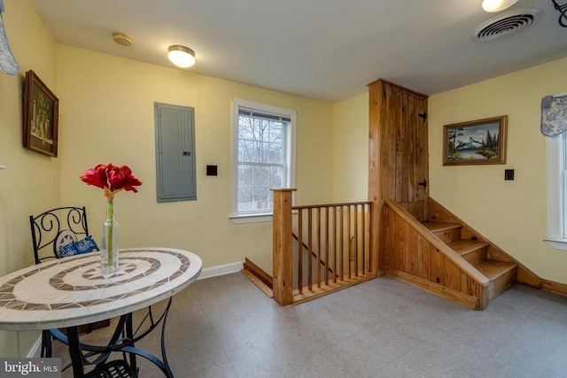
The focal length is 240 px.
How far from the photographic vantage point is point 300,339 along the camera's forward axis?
1766 millimetres

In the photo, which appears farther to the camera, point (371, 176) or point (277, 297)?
point (371, 176)

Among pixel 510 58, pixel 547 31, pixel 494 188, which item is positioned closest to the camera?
pixel 547 31

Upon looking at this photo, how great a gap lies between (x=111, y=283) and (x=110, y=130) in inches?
75.6

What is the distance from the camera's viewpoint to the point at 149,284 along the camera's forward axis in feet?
3.56

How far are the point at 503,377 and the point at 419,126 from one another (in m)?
2.87

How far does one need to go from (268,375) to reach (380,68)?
3011 millimetres

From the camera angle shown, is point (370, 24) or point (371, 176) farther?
point (371, 176)

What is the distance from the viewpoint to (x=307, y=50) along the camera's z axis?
2268mm

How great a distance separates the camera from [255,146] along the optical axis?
3289 mm

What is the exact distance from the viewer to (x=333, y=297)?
241 centimetres

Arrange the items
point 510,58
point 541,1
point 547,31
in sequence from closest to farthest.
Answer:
point 541,1 < point 547,31 < point 510,58

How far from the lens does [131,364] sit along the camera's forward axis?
141cm

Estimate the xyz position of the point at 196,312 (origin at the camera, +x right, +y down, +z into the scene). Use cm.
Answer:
(-79, 112, 213)

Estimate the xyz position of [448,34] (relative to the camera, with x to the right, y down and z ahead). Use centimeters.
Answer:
(141, -132, 201)

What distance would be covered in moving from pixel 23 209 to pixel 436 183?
14.2 ft

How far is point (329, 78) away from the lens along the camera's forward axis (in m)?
2.92

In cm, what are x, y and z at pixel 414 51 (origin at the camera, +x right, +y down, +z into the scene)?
(127, -133, 228)

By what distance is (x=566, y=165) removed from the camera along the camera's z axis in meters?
2.41

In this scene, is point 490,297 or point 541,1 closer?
point 541,1

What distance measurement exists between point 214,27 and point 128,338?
233 centimetres

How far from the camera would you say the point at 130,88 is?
2469 mm

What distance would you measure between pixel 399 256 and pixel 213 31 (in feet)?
10.1
